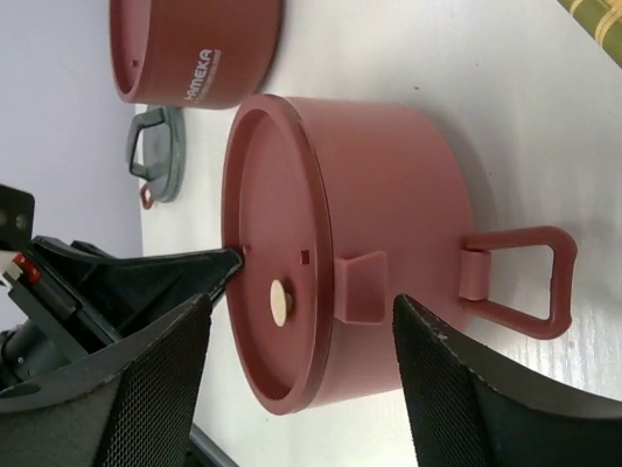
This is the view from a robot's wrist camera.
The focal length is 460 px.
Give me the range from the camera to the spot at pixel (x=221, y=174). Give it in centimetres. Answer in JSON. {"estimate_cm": 45.5}
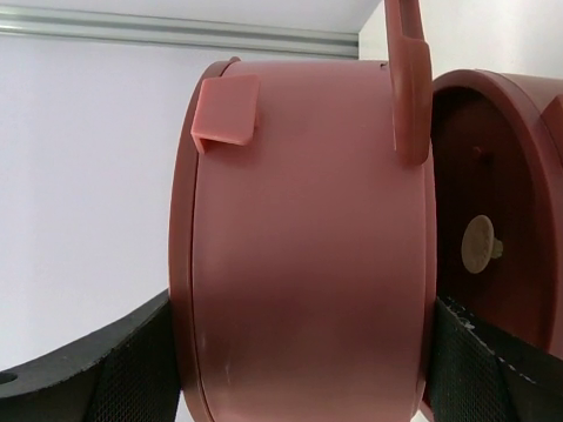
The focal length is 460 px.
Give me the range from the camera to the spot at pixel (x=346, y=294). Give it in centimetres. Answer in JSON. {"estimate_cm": 10.9}
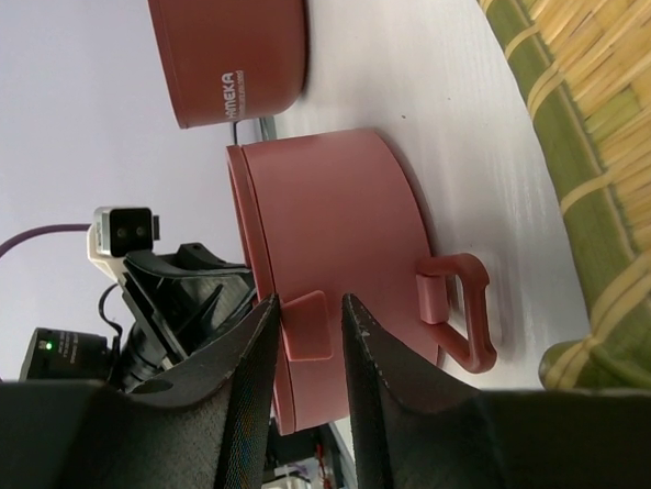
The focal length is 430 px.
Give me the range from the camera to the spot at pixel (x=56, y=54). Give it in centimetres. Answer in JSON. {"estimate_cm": 72.7}
